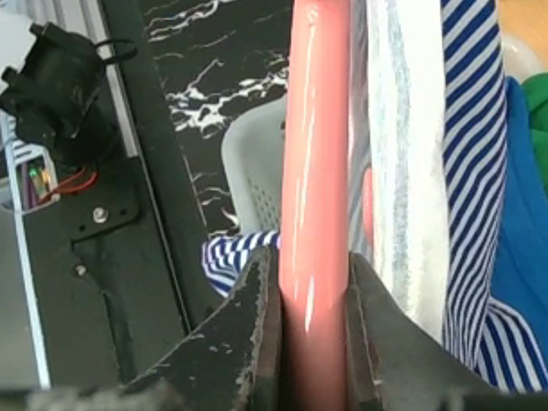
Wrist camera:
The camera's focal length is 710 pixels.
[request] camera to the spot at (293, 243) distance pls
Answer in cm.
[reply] The z-distance from the camera to the spot at (293, 243) is 11.7 cm.
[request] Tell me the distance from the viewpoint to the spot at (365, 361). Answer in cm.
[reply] The depth of the spot at (365, 361) is 8.9 cm.
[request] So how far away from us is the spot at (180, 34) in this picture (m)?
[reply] The distance between the lens and the spot at (180, 34) is 0.764 m.
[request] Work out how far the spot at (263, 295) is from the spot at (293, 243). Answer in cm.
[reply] Measured point to point, the spot at (263, 295) and the spot at (293, 243) are 1.0 cm apart.
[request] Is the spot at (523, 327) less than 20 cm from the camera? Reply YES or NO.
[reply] NO
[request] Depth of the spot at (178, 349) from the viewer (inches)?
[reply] The spot at (178, 349) lies at roughly 3.7 in from the camera.
